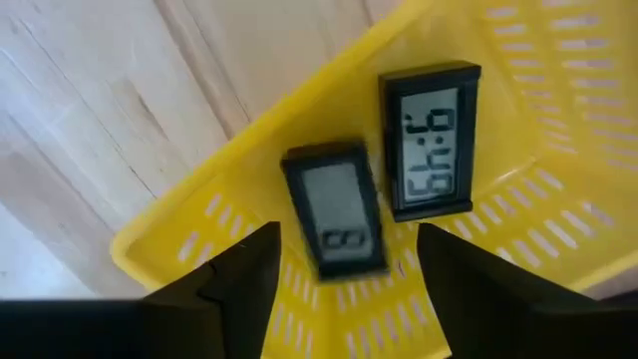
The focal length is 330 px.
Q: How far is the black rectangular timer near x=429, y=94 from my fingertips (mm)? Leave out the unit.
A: 61
